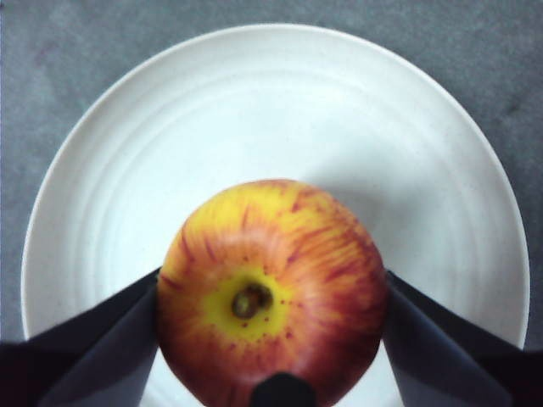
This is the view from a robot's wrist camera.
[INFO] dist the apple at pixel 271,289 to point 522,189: 12.6 cm.
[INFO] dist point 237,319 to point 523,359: 6.2 cm.
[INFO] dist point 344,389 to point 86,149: 14.6 cm.
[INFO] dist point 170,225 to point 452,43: 15.4 cm.
